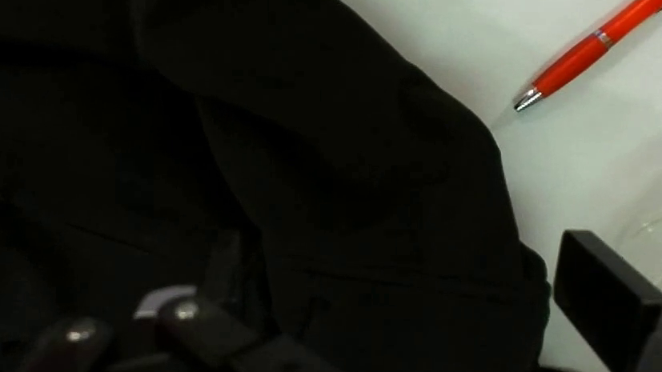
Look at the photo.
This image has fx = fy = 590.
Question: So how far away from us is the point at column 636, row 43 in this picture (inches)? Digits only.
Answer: 12.5

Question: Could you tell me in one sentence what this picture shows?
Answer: A close view from above of a large piece of dark cloth on a pale surface, with a red pen at the upper right and dark gripper parts along the lower edges.

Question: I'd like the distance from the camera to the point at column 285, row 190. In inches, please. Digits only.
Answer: 11.1

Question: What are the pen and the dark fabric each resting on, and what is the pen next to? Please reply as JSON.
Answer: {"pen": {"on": "pale surface", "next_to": "dark fabric"}, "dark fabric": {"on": "pale surface"}}

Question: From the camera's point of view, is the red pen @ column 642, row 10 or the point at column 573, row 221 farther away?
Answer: point at column 573, row 221

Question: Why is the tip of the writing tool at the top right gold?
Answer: It isn't gold; the tip is silver.

